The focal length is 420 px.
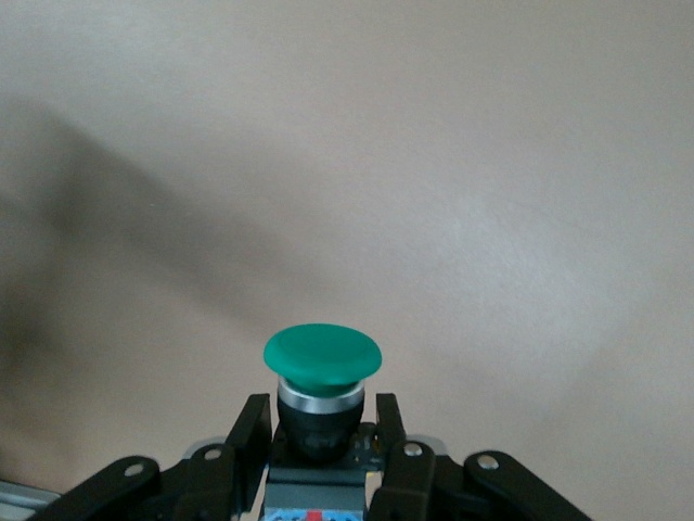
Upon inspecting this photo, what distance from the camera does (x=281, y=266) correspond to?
340 millimetres

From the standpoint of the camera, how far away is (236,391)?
1.170 feet

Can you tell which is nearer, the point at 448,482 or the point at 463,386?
the point at 448,482

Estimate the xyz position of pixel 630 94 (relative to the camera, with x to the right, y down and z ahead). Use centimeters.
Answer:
(21.5, -12.8, 31.8)

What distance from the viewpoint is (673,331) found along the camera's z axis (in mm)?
350

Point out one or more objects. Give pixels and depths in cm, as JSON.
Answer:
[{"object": "button", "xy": [322, 356], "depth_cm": 13.1}]

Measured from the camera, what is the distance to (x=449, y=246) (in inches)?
13.29

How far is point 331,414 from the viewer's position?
0.130m

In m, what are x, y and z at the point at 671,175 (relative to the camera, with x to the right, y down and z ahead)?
(0.255, -0.069, 0.328)

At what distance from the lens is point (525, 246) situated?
1.108ft

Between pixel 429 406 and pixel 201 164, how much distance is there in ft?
0.901

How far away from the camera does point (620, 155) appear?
0.326 meters

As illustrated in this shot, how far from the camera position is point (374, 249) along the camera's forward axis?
338mm

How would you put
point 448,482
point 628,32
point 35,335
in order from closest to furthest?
point 448,482
point 628,32
point 35,335

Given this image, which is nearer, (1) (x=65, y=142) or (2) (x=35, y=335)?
(1) (x=65, y=142)

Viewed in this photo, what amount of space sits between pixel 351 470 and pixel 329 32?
298 mm

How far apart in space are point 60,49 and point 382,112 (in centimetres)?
24.7

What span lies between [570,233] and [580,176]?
4.6cm
